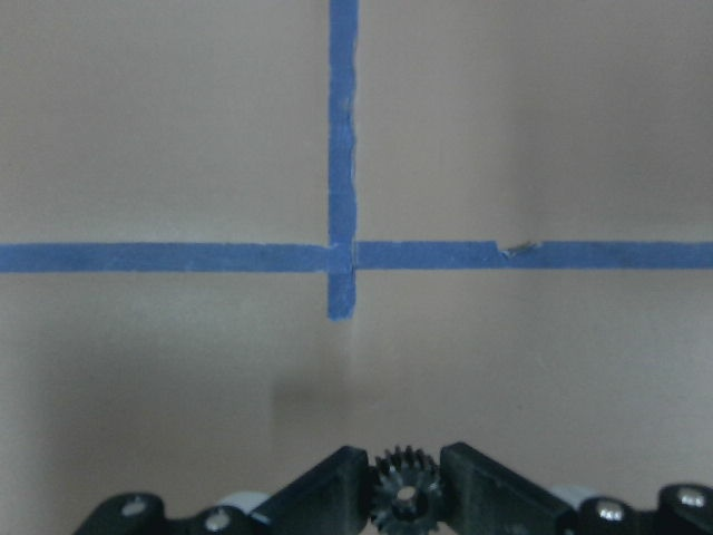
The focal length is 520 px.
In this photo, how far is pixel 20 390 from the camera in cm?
17.6

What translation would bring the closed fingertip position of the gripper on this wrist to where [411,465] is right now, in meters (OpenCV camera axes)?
(0.001, -0.008, -0.029)

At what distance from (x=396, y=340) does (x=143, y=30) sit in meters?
0.14

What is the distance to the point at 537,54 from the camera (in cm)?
18.2

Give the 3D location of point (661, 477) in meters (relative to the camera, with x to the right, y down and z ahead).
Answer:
(0.111, 0.077, 0.189)

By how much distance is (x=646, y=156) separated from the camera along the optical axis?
7.30 inches

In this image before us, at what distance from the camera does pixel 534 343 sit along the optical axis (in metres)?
0.18

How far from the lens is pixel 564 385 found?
186 millimetres

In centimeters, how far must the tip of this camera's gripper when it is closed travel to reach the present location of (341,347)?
4.1

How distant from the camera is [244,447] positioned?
0.18m

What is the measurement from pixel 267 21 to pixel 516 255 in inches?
4.66

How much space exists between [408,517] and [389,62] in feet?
0.47

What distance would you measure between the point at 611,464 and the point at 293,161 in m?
0.16

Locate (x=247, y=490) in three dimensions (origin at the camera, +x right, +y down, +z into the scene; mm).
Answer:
(-39, 78, 181)

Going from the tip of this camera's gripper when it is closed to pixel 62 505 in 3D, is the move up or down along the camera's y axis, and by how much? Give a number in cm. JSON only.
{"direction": "down", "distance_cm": 2.4}

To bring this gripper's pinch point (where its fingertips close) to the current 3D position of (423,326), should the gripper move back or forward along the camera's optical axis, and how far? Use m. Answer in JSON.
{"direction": "forward", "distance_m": 0.023}

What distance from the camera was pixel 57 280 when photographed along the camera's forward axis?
0.18m

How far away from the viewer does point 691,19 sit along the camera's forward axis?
185 mm

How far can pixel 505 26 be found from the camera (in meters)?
0.18

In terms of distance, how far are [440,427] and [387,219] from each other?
0.08 metres

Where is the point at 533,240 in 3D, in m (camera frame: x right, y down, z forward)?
(0.062, -0.010, 0.184)

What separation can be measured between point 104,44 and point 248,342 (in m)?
0.11
